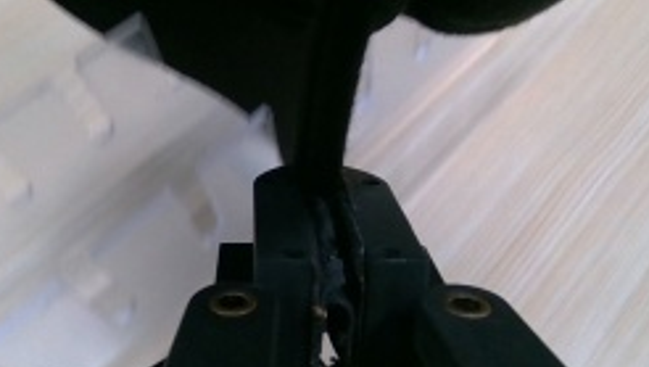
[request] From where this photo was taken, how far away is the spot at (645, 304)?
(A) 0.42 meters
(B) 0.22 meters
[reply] B
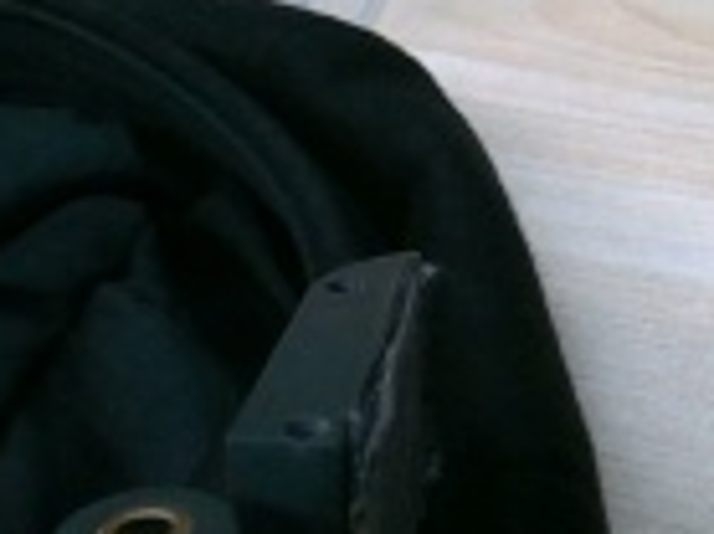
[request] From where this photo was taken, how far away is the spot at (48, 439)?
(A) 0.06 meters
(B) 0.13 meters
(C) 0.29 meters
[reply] B
